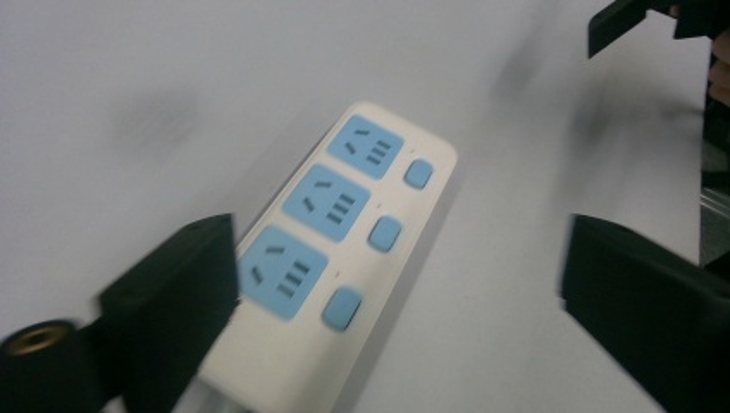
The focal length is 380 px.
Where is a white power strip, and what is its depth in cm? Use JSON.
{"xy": [327, 245], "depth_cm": 17.6}
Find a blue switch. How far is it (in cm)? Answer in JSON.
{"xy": [345, 300], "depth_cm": 16.5}
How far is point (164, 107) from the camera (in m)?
0.237
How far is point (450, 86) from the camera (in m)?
0.285
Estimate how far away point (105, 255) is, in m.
0.188
